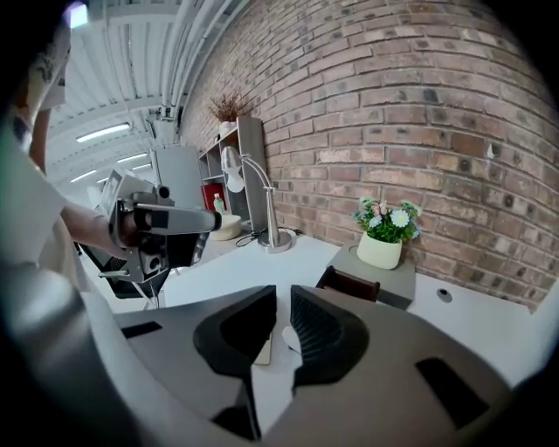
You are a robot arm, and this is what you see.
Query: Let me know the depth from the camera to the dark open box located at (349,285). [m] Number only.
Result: 0.232
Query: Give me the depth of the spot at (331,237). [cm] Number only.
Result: 52.9
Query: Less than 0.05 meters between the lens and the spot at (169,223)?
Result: No
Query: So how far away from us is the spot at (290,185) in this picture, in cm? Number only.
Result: 60.3
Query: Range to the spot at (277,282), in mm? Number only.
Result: 373
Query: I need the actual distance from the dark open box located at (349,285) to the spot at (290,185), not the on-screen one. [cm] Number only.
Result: 48.2
